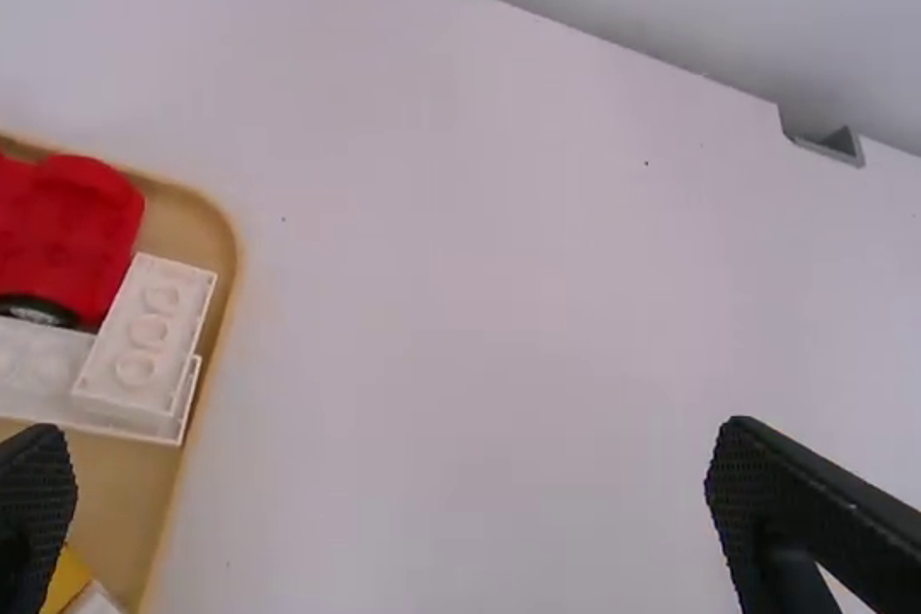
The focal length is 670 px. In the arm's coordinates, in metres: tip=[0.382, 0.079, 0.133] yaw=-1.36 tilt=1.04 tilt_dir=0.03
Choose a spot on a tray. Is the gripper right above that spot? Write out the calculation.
Tray: pixel (202, 225)
Where the gripper would land: (253, 562)
Error right in the picture ≈ -0.035 m
Error up in the picture ≈ 0.122 m
Picture right, in the arm's axes = (cos(yaw), sin(yaw)) = (cos(-1.36), sin(-1.36)) = (0.209, -0.978)
Picture up, in the arm's axes = (-sin(yaw), cos(yaw)) = (0.978, 0.209)
Move = error right * picture right + error up * picture up = -0.035 * (0.209, -0.978) + 0.122 * (0.978, 0.209) = (0.112, 0.060) m
Target = tip + move = (0.382, 0.079) + (0.112, 0.060) = (0.494, 0.139) m
Distance to move = sqrt(0.112^2 + 0.060^2) = 0.127 m
Lined up (within 0.02 m)? 0.127 >= 0.02, so no
